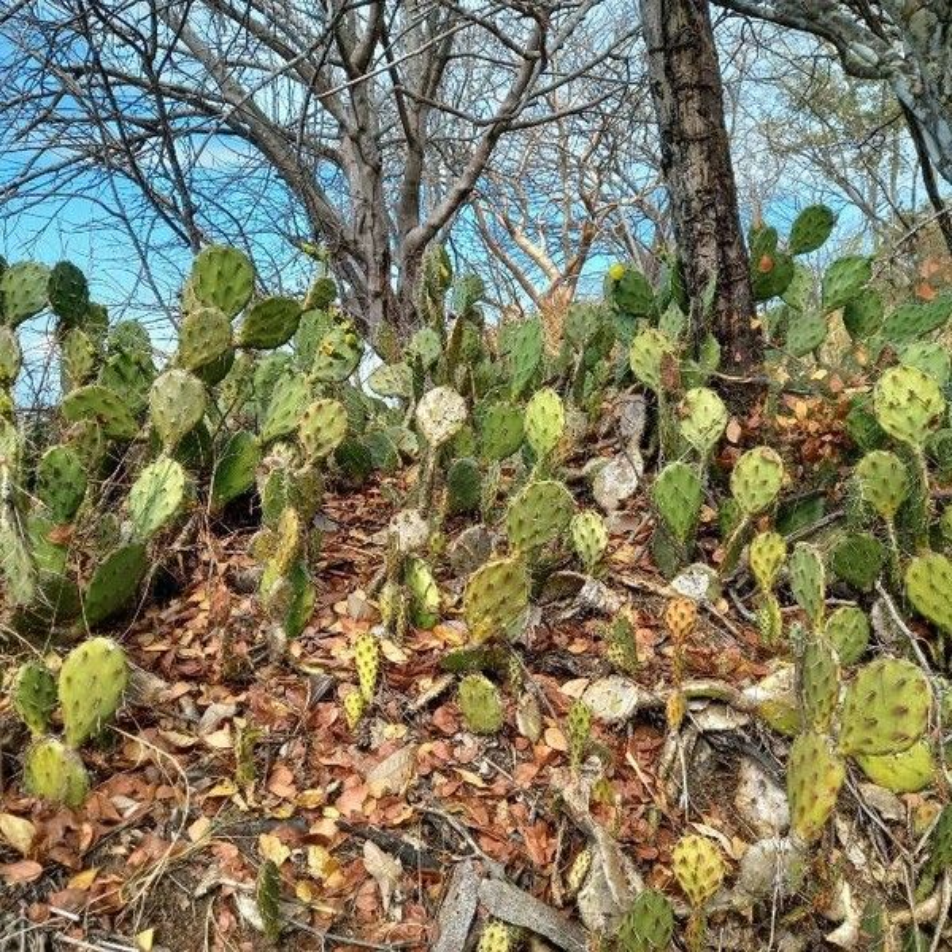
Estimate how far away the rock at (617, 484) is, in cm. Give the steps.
Endpoints: (597, 504), (641, 461)
Physical span ≈ 19.5 cm
Span in the image = √((641 - 597)² + (504 - 461)²) = 62 px
Focal length ≈ 970 px
Distance from the camera = focal length · physical span / span in the image = 970 · 19.5 / 62 = 305.1 cm
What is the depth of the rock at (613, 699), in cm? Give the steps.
Endpoints: (594, 717), (634, 682)
Physical span ≈ 12.3 cm
Span in the image = √((634 - 594)² + (717 - 682)²) = 53 px
Distance from the camera = focal length · physical span / span in the image = 970 · 12.3 / 53 = 225.1 cm
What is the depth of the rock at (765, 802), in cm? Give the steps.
Endpoints: (738, 773), (787, 828)
Physical span ≈ 16.0 cm
Span in the image = √((787 - 738)² + (828 - 773)²) = 74 px
Distance from the camera = focal length · physical span / span in the image = 970 · 16.0 / 74 = 209.7 cm
